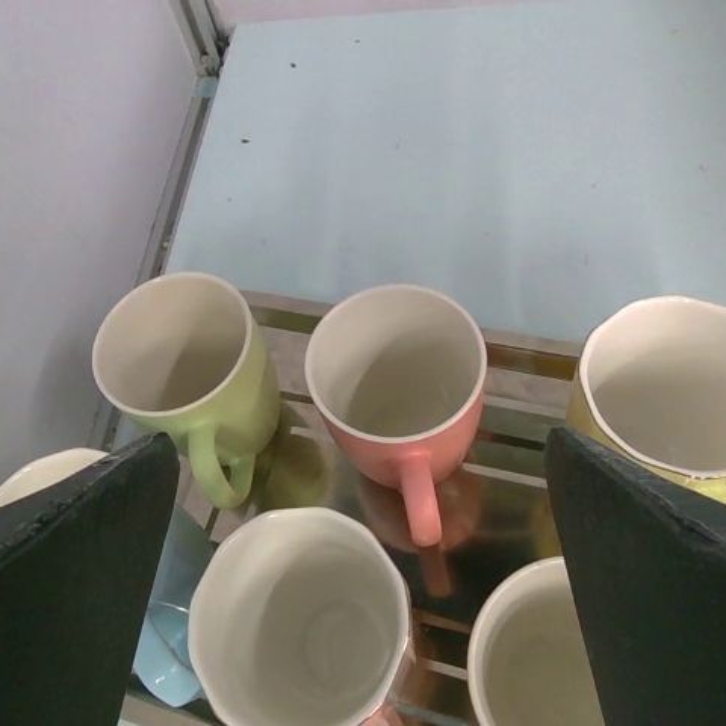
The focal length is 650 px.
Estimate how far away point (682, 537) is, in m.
0.086
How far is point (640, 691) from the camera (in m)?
0.100
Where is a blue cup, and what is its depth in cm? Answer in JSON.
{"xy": [161, 661], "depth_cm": 24.5}
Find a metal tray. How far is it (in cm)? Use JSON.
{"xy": [495, 507], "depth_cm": 35.8}
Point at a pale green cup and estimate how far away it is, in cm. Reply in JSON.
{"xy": [183, 374], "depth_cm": 38.1}
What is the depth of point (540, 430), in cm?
37.5
